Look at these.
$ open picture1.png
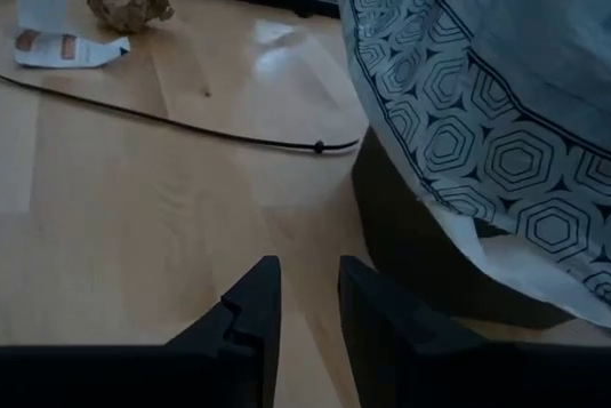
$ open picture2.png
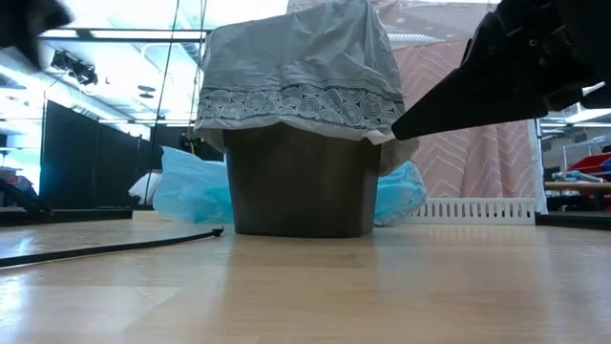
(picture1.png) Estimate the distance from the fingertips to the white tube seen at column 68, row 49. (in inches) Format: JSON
{"answer_in": 11.5}
